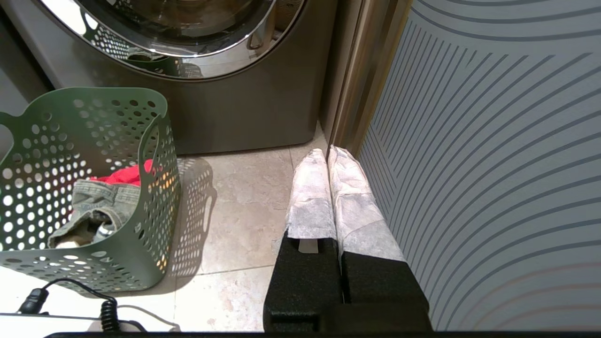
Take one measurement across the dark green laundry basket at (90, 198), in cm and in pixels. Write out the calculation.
Physical size ≈ 41.9 cm
Opposite edges: (90, 87), (90, 287)
Size in the image = 287 - 87 = 200 px
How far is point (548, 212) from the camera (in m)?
0.203
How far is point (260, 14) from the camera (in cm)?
65.1
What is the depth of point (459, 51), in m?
0.271
